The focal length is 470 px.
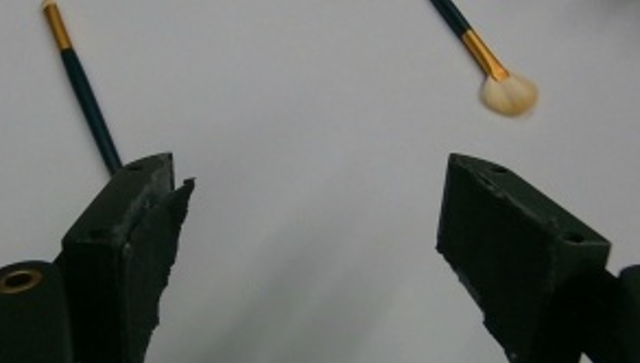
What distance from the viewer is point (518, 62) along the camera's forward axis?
0.267 metres

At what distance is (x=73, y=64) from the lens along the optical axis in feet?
0.692

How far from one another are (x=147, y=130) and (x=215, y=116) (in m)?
0.031

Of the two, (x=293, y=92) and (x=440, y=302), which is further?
(x=293, y=92)

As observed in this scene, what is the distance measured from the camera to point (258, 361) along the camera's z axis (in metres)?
0.163

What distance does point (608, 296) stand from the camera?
73mm

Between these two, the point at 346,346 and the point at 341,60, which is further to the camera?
the point at 341,60

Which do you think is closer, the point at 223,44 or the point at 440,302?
the point at 440,302

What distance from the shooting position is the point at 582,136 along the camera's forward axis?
246 millimetres

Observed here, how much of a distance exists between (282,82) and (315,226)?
7.8 cm

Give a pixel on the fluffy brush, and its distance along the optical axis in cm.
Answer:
(455, 22), 26.9 cm

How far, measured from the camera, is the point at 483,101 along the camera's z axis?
9.71 inches

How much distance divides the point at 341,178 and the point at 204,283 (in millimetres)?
74

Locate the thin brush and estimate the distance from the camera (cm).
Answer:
(79, 88), 20.5 cm

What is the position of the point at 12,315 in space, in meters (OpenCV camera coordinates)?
(-0.039, 0.017, 0.056)

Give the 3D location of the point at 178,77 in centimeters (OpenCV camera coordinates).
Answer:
(-6.9, -5.1, 22.2)

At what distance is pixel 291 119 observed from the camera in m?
0.221

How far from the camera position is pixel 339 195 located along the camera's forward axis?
0.204 meters

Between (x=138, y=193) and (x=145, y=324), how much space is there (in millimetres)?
22
